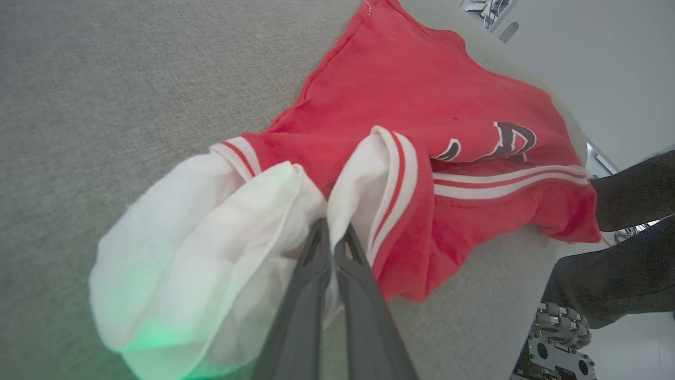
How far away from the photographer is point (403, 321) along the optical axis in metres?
0.128

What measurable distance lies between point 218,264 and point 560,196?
24.9 centimetres

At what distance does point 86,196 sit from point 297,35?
0.553 feet

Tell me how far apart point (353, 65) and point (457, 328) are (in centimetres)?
18.7

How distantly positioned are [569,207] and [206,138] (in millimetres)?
270

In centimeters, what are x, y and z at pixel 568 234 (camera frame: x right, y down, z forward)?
(19.4, 4.3, 20.9)

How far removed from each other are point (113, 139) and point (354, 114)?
0.128 m

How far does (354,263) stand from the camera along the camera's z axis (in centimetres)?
7.2

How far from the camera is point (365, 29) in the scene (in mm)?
233

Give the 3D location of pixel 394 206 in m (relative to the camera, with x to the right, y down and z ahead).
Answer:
(0.021, 0.009, 0.096)

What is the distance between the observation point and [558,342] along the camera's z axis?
1.463 feet

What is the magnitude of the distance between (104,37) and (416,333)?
232 mm

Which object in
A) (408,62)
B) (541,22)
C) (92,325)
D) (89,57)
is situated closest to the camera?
(92,325)

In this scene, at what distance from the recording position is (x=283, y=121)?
14.4cm

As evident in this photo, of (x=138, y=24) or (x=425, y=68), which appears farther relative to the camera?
(x=425, y=68)

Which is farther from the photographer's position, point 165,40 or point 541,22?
point 541,22

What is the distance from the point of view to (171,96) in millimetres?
133

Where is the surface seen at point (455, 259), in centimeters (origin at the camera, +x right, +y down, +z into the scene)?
(6.9, 4.4, 14.8)

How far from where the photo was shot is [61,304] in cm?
8.2

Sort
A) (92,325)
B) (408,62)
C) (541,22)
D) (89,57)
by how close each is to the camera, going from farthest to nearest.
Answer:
(541,22)
(408,62)
(89,57)
(92,325)

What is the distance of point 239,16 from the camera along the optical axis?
0.186m

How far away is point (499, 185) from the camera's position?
0.567ft

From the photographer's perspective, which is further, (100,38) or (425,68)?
(425,68)
